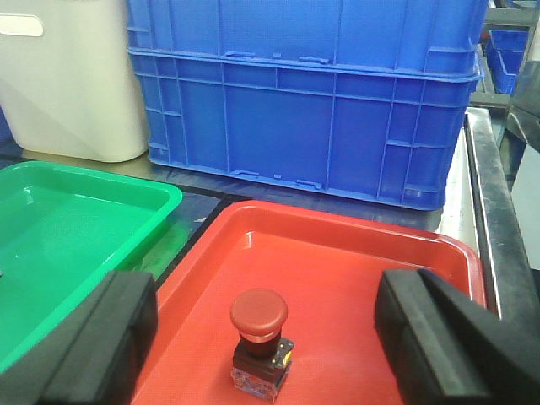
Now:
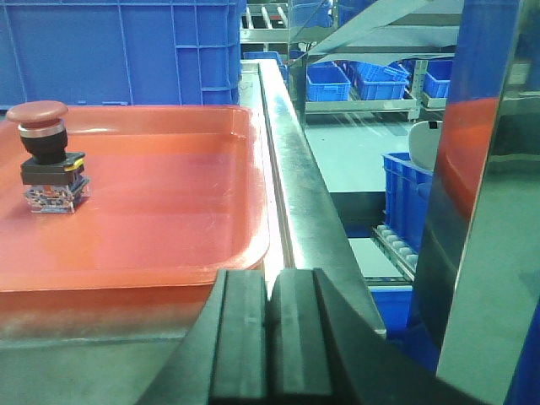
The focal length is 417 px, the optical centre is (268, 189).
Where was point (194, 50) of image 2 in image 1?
[407, 148]
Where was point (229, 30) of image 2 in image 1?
[454, 130]
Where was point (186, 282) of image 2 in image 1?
out of view
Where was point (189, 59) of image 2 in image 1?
[398, 154]
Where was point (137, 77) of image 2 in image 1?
[337, 163]
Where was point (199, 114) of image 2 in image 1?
[404, 241]
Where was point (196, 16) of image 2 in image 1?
[418, 115]
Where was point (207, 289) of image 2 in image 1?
out of view
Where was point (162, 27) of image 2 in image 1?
[376, 121]
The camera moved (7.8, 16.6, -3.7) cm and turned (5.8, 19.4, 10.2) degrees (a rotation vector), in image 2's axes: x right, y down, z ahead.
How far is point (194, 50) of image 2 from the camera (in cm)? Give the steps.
In image 1: (407, 148)
Lens distortion: small
Without the rotation = (407, 148) rotated by (-5.8, -19.4, -10.2) degrees = (256, 181)
Shift in y = 181 - 50 = 131 px
Pixels from centre = 181 - 189 = -8 px
Depth = (focal length * move down - pixels from centre * move ahead) / shift = (417 * 16.6 - (-8) * (-3.7)) / 131 = (6922.2 - 29.6) / 131 = 6892.6 / 131 = 52.6 cm
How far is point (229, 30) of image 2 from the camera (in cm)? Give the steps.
In image 1: (454, 130)
Lens distortion: small
Without the rotation = (454, 130) rotated by (-5.8, -19.4, -10.2) degrees = (293, 159)
Shift in y = 159 - 30 = 129 px
Pixels from centre = 159 - 189 = -30 px
Depth = (focal length * move down - pixels from centre * move ahead) / shift = (417 * 16.6 - (-30) * (-3.7)) / 129 = (6922.2 - 111) / 129 = 6811.2 / 129 = 52.8 cm
